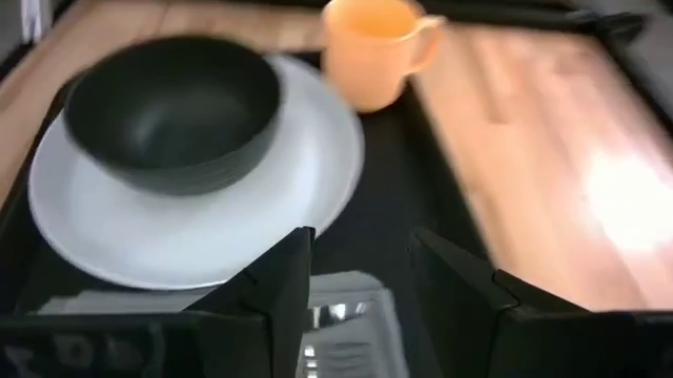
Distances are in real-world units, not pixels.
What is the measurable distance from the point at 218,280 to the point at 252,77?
16.2cm

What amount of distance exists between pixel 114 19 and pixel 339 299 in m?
0.452

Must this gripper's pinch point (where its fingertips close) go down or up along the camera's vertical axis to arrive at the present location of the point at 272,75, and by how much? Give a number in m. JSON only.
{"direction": "up", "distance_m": 0.106}

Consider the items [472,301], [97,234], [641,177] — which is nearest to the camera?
[472,301]

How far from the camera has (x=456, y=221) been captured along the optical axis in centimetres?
27.9

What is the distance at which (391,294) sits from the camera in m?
0.254

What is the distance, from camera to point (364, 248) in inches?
10.76

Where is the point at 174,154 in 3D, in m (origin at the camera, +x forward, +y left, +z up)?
(0.289, 0.138, 0.029)

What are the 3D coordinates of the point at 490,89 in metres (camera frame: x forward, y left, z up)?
(0.407, -0.186, 0.119)

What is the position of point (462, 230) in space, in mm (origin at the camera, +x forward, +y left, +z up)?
(272, -101, -34)

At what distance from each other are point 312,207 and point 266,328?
8.57 inches

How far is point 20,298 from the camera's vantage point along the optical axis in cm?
22.8

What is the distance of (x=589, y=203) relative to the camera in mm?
321

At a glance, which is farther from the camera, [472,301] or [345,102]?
[345,102]

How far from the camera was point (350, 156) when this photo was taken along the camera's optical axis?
0.968ft

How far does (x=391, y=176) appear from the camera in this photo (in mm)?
317

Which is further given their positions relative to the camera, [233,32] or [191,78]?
[233,32]

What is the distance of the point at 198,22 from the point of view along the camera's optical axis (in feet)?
1.440

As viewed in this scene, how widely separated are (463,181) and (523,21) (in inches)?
12.86

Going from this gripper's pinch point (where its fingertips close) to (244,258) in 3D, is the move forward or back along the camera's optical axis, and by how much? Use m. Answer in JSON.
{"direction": "forward", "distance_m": 0.136}

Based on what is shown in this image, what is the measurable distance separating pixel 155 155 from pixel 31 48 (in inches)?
10.16

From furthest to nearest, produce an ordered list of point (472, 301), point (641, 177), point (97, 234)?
point (641, 177), point (97, 234), point (472, 301)

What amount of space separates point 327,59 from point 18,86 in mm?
322

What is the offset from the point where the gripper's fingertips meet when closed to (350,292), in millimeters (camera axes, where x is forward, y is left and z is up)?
(135, 0, -56)

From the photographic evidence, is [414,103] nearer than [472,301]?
No

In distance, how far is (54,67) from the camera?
1.214 ft

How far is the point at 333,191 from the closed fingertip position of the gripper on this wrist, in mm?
174
